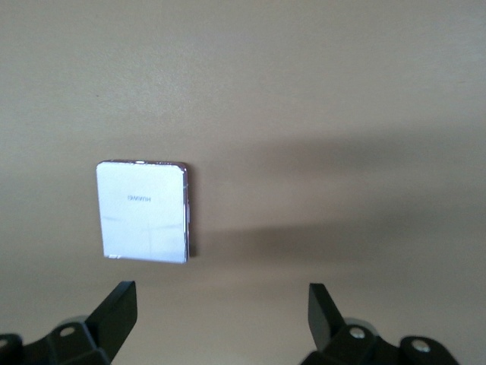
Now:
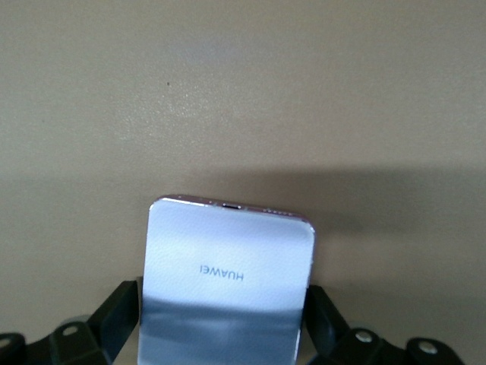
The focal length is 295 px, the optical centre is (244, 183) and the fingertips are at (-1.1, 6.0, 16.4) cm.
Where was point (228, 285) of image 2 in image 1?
[143, 205]
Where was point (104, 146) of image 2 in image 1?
[65, 139]
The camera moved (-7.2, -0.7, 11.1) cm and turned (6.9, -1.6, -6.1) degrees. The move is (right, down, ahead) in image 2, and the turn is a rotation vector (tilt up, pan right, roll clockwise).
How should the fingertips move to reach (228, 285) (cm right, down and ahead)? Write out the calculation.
In image 1: (143, 205)
Lens distortion: small
With the camera's turn undone = (143, 205) rotated by (-6.9, 1.6, 6.1) degrees = (147, 230)
Parallax in x = 147 - 228 = -81 px
Pixels from centre = 147 - 244 = -97 px
Depth = (focal length * move right - pixels from centre * move ahead) / parallax = (295 * (-7.2) - (-97) * 11.1) / (-81) = (-2124 - (-1076.7)) / (-81) = -1047.3 / (-81) = 12.9 cm
Right of the camera = (x - centre x) * depth / focal length = (228 - 244) * 12.9 / 295 = -0.7 cm
Down from the camera = (y - centre y) * depth / focal length = (285 - 183) * 12.9 / 295 = 4.5 cm
Offset = (right, down, depth) - fingertips = (-0.7, 4.5, 12.9) - (-1.1, 6.0, 16.4) = (0.4, -1.5, -3.5) cm
Is that point where the fingertips would close? no
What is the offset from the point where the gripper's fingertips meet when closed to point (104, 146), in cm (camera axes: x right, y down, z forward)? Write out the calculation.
In image 1: (65, 139)
Lens distortion: small, but there's too little parallax to triangulate reliably
Depth by eye: about 14.8 cm
Right of the camera = (x - centre x) * depth / focal length = (104 - 244) * 14.8 / 295 = -7.0 cm
Down from the camera = (y - centre y) * depth / focal length = (146 - 183) * 14.8 / 295 = -1.9 cm
Offset = (right, down, depth) - fingertips = (-7.0, -1.9, 14.8) - (-1.1, 6.0, 16.4) = (-5.9, -7.9, -1.6) cm
Is that point where the fingertips would close? no
